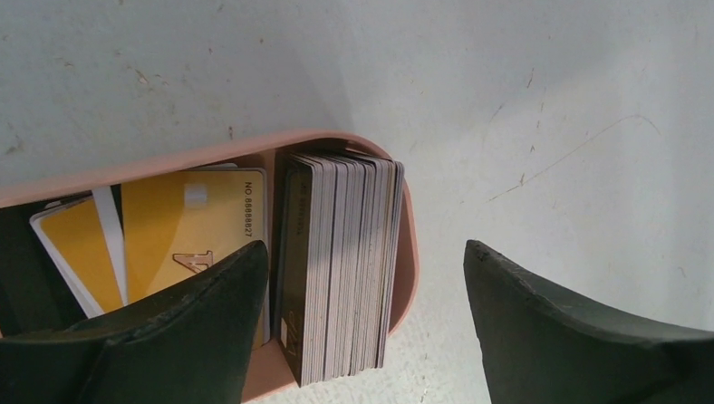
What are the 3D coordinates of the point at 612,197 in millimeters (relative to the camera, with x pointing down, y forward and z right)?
(-4, 280, 190)

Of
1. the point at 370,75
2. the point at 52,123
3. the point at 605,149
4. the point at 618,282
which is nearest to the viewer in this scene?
the point at 52,123

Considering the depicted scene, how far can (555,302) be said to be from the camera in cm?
8.4

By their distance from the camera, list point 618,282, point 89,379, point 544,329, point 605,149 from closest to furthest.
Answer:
point 89,379, point 544,329, point 605,149, point 618,282

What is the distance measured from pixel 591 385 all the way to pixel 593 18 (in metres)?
0.251

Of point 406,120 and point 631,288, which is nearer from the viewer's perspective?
point 406,120

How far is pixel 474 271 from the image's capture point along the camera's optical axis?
0.132 meters

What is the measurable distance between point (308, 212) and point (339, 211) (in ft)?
0.035

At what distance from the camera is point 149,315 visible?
0.080 metres

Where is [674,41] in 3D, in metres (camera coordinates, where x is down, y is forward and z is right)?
(-0.115, 0.269, 0.228)

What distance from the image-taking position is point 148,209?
15.5 centimetres

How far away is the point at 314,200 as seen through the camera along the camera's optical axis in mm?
133

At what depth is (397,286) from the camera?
0.587ft

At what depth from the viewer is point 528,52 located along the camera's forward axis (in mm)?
224

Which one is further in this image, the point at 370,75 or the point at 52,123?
the point at 370,75

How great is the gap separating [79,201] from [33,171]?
22 mm

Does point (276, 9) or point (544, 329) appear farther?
point (276, 9)

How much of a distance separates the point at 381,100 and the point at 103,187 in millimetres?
127

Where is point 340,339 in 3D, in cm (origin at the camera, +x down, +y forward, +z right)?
(5.2, 14.9, -0.6)

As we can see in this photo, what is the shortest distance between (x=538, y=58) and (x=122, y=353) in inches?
9.69

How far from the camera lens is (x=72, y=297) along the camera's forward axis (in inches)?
6.17

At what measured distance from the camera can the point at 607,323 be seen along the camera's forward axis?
0.068 m

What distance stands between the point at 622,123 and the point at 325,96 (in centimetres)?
21.9
